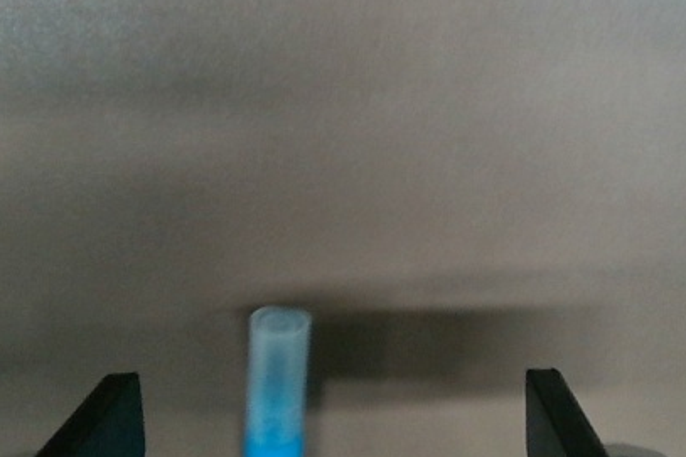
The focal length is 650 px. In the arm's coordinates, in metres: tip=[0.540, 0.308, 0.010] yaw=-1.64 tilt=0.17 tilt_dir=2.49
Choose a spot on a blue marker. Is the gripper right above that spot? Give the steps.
Blue marker: pixel (275, 378)
Going straight down, the gripper lands at: (343, 350)
Error right in the image ~ -0.018 m
Error up in the image ~ -0.006 m
Image right, in the arm's axes = (cos(yaw), sin(yaw)) = (cos(-1.64), sin(-1.64)) = (-0.069, -0.998)
Image up, in the arm's axes = (-sin(yaw), cos(yaw)) = (0.998, -0.069)
Move = error right * image right + error up * image up = -0.018 * (-0.069, -0.998) + (-0.006) * (0.998, -0.069) = (-0.005, 0.018) m
Target = tip + move = (0.540, 0.308) + (-0.005, 0.018) = (0.535, 0.326) m
Length of the move = sqrt((-0.005)**2 + 0.018**2) = 0.019 m
Lined up (within 0.02 m)? 0.019 < 0.02, so yes
